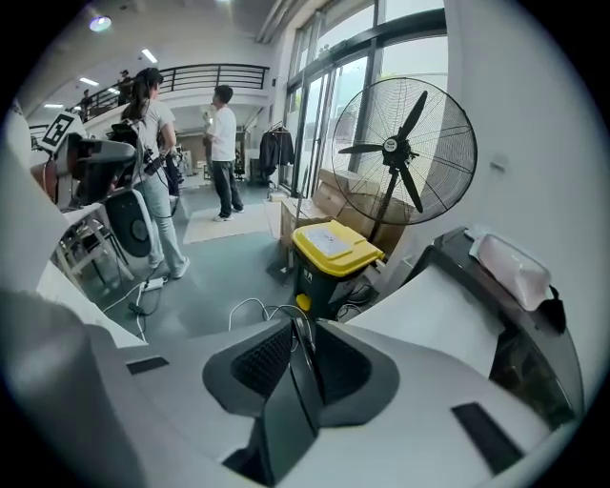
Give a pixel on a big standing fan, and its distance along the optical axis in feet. (x=405, y=152), 1.8 feet
